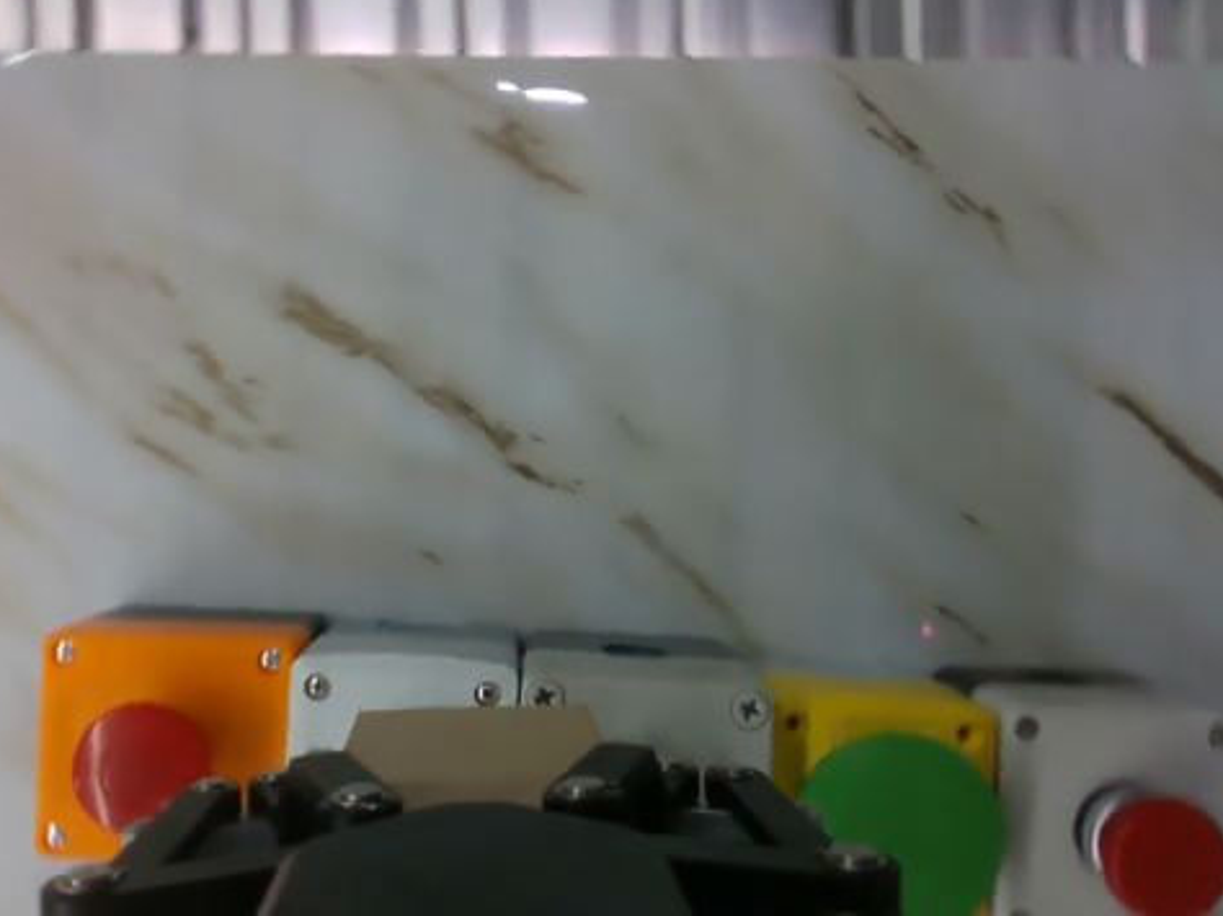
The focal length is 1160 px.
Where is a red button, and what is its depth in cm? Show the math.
Position in the image: (143, 749)
Opposite edges: (80, 803), (186, 721)
Span in the image = sqrt((186 - 80)^2 + (803 - 721)^2) = 134 px
Real span ≈ 3.8 cm
Depth = focal length * real span / span in the image = 1160 * 3.8 / 134 = 32.9 cm
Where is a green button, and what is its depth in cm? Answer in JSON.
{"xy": [901, 790], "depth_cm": 33.5}
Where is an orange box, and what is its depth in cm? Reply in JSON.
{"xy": [202, 667], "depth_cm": 36.3}
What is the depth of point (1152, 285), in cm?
41.8
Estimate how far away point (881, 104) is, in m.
0.422
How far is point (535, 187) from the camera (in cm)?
42.5
